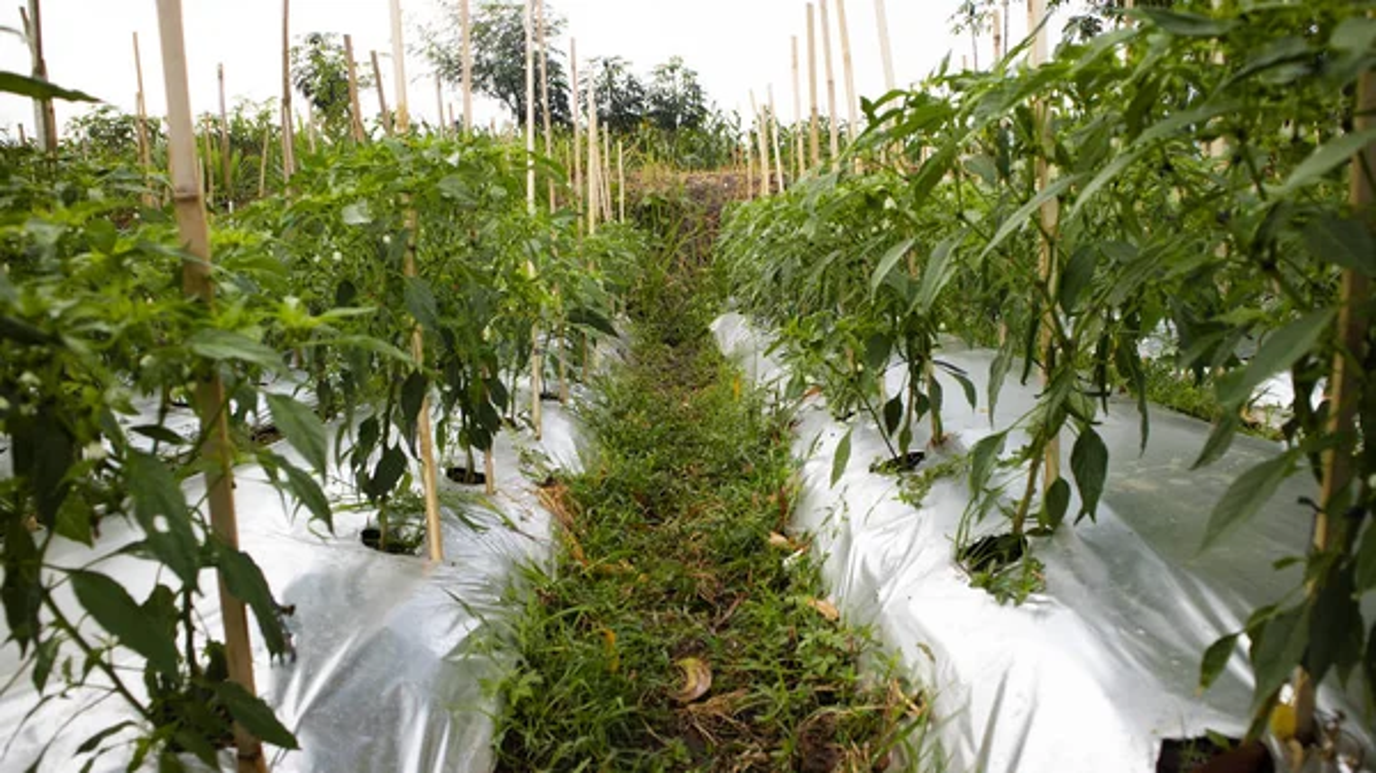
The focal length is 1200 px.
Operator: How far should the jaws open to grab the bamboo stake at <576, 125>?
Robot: The real width of the bamboo stake at <576, 125> is roughly 0.03 m.
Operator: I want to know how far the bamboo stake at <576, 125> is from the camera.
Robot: The distance between the lens and the bamboo stake at <576, 125> is 4.85 m.
